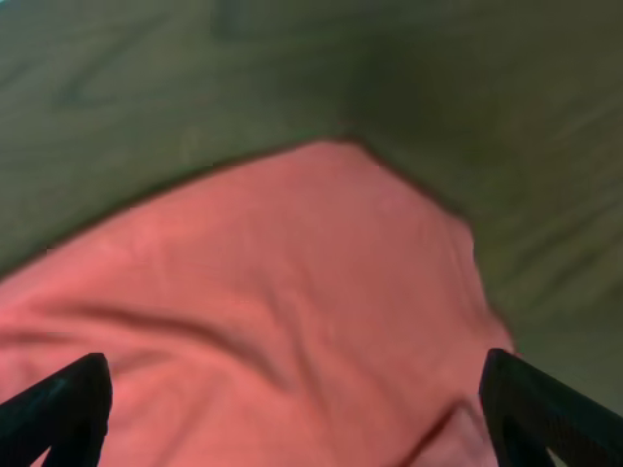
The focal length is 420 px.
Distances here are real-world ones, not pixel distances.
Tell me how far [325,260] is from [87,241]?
180mm

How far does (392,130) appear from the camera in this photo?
0.293 metres

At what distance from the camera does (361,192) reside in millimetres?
291

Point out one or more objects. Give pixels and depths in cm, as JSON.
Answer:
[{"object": "red cloth", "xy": [269, 323], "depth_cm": 28.9}]

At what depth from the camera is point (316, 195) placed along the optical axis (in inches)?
11.58

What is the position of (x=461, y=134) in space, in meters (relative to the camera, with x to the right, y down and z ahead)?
(0.101, -0.067, 0.287)

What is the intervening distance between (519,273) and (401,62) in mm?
162

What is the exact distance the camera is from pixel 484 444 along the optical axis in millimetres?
264

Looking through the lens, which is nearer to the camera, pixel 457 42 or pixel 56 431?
pixel 56 431

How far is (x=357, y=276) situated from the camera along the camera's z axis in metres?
0.285

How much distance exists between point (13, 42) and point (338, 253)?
1.046 feet

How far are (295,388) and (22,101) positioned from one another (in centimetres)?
31.0

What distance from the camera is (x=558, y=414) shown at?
70 mm

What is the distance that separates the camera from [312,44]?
0.999ft

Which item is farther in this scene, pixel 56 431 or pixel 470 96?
pixel 470 96

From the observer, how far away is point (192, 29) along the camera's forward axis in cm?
31.6

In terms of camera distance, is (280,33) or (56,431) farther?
(280,33)

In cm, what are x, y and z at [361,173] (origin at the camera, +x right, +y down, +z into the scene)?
(3.4, -4.2, 29.2)
